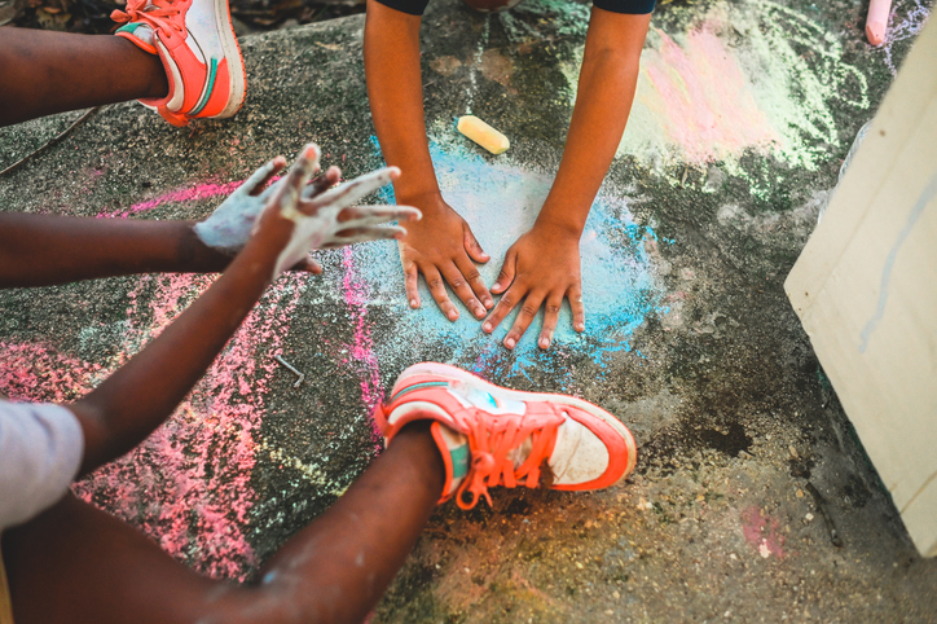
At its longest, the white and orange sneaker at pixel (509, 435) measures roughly 0.215 m.
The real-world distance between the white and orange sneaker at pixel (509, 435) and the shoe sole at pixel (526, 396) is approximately 0.054 m.
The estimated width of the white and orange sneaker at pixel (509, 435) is 0.095 m.
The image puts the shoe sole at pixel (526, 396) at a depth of 0.588 m.
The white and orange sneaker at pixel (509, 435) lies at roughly 0.544 m from the camera.
